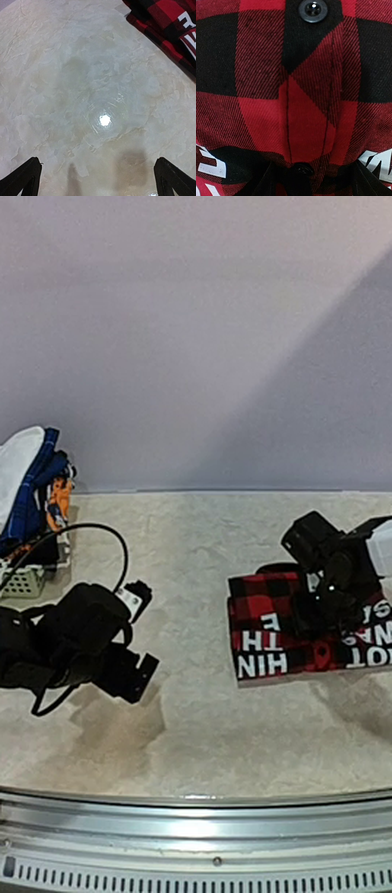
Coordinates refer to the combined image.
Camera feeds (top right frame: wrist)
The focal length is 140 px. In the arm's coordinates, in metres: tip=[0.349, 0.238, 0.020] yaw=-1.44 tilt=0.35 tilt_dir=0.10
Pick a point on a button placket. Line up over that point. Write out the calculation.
Button placket: at (311, 100)
Spot straight below the gripper: (313, 168)
Error right in the image ≈ 0.000 m
Error up in the image ≈ 0.052 m
Image right, in the arm's axes = (cos(yaw), sin(yaw)) = (cos(-1.44), sin(-1.44)) = (0.130, -0.991)
Image up, in the arm's axes = (-sin(yaw), cos(yaw)) = (0.991, 0.130)
Move = error right × image right + error up × image up = 0.000 × (0.130, -0.991) + 0.052 × (0.991, 0.130) = (0.052, 0.007) m
Goal = tip + move = (0.349, 0.238) + (0.052, 0.007) = (0.401, 0.245) m
Length of the move = √(0.052² + 0.007²) = 0.052 m
Lined up already (within 0.02 m)? 0.052 ≥ 0.02, so no
